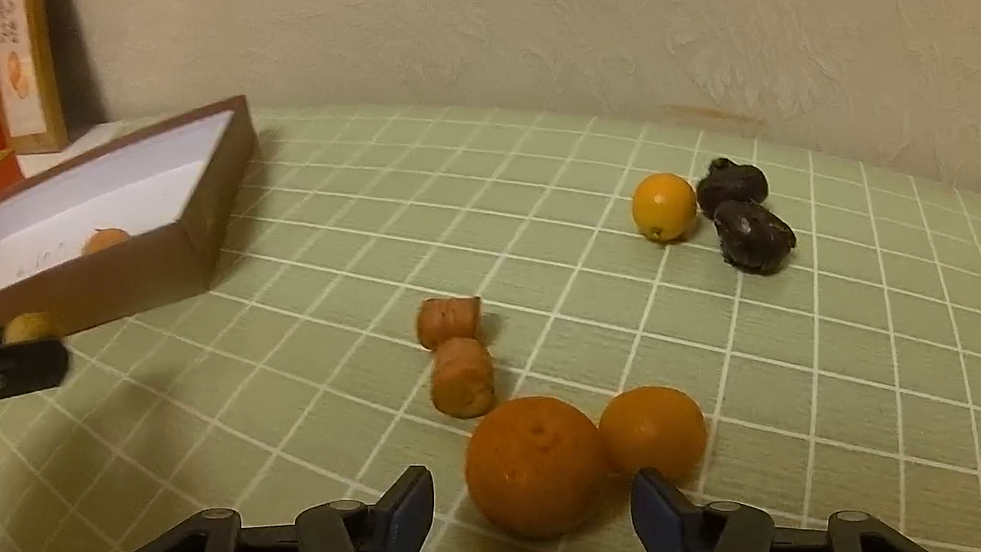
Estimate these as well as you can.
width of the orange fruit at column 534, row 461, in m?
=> About 0.041 meters
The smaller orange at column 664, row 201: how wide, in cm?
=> About 3.2 centimeters
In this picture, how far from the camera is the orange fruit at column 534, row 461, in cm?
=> About 15.5 centimeters
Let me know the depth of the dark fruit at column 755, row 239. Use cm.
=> About 24.8 centimeters
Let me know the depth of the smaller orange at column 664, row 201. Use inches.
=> About 10.5 inches
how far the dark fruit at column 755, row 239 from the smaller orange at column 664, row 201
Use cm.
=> About 4.7 centimeters
